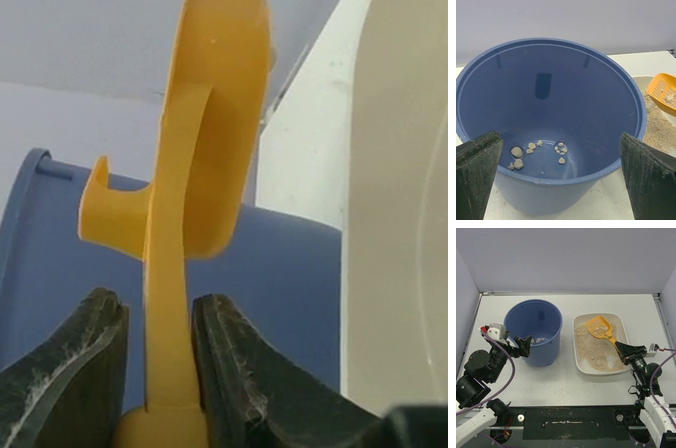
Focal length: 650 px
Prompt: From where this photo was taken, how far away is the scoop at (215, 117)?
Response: about 18.6 centimeters

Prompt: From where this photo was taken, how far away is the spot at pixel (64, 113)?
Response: about 101.9 centimeters

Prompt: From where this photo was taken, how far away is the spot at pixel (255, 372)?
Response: about 9.2 centimeters

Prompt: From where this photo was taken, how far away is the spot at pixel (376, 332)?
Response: about 34.0 centimeters

